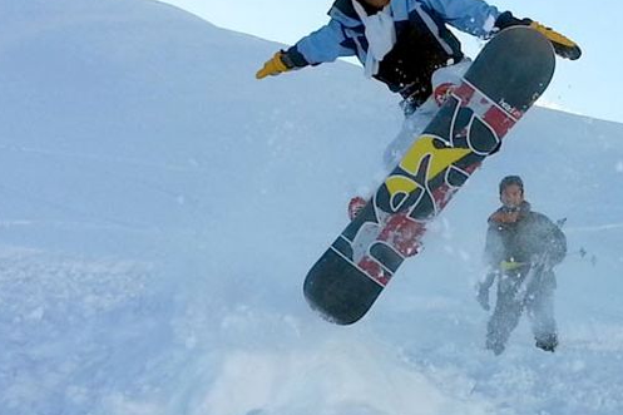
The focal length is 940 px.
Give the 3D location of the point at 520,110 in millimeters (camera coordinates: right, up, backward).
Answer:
(1348, 620, -5967)

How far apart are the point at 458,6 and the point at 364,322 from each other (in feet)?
7.83

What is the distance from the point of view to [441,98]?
621cm

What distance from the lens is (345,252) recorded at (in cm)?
561

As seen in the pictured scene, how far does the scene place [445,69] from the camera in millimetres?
6244

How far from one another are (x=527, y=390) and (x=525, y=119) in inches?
471

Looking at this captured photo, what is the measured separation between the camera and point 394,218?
5811 millimetres

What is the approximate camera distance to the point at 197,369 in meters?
4.36

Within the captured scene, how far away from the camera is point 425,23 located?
6.14 metres

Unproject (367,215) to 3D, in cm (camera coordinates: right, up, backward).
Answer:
(36, -5, -583)

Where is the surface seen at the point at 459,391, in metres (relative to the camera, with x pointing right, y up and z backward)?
(0.79, -0.98, -4.90)

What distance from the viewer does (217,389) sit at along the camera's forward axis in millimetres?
4258

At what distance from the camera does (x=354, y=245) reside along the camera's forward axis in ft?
18.6

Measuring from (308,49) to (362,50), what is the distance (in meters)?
0.36

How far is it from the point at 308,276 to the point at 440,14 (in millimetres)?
1961

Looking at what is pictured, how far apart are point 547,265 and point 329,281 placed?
82.4 inches

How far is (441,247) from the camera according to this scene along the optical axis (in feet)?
38.2
